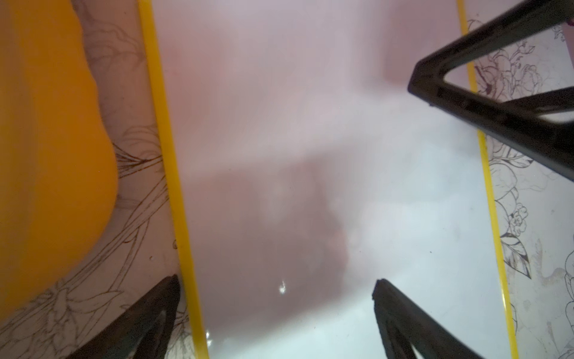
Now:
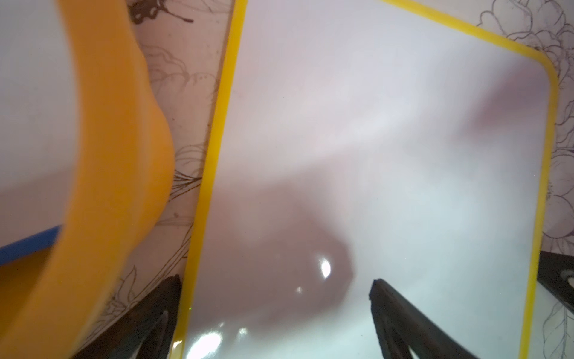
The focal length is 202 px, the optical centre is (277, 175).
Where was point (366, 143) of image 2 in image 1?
[321, 137]
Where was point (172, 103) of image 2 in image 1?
[122, 81]
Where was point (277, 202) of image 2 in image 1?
[230, 190]
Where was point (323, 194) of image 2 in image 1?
[277, 184]
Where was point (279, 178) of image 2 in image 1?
[234, 165]
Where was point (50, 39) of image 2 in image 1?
out of view
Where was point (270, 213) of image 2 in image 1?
[222, 201]
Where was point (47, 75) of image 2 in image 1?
out of view
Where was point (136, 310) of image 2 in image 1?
on the gripper
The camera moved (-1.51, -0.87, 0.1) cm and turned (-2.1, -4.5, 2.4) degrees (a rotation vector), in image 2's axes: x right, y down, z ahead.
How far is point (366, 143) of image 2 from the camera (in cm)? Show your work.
Same point in image 1: (321, 137)
Lens distortion: small
Without the rotation = (321, 137) rotated by (2.1, 4.5, -2.4) degrees = (337, 126)
Shift in x = 337 - 366 = -29 px
Pixels from centre = 337 - 277 = 60 px
Depth = (focal length * move right - pixels from centre * move ahead) / shift = (202 * (-1.51) - 60 * 0.1) / (-29) = (-305.02 - 6) / (-29) = -311.02 / (-29) = 10.7 cm
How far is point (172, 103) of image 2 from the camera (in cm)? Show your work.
Same point in image 1: (122, 81)
Lens distortion: small, but non-square pixels can throw off triangulation
Depth by eye: about 9.3 cm
